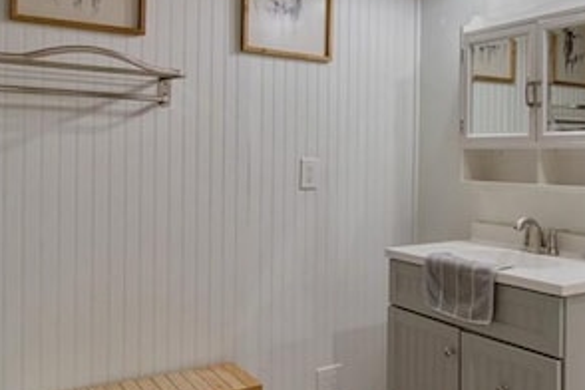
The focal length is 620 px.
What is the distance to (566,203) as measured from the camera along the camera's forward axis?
218cm

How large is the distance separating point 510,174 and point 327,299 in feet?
3.06

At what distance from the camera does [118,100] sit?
7.30 feet

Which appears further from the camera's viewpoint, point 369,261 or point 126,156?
point 369,261

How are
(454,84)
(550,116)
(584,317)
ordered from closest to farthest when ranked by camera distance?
1. (584,317)
2. (550,116)
3. (454,84)

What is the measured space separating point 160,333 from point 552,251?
1.44 m

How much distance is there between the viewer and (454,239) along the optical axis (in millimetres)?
2694

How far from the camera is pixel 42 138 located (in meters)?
2.13

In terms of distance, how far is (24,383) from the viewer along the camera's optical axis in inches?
85.3

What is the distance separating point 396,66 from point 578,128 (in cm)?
100

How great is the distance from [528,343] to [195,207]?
1264 millimetres

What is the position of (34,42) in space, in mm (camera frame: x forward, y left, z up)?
(2102, 821, 499)

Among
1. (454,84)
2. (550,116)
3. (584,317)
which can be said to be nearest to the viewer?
(584,317)

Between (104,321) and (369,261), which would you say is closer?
(104,321)

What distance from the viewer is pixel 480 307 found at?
1.91 m

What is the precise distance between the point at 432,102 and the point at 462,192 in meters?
0.44

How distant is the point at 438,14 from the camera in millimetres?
2721

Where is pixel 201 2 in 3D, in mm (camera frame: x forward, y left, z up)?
(2347, 332, 724)

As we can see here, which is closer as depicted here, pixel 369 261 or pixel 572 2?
pixel 572 2

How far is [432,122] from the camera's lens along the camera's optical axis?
110 inches

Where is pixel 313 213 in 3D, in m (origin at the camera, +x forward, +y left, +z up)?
(2.65, -0.10, -0.07)

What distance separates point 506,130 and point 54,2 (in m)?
1.64

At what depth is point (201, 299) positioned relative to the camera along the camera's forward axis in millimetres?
2437
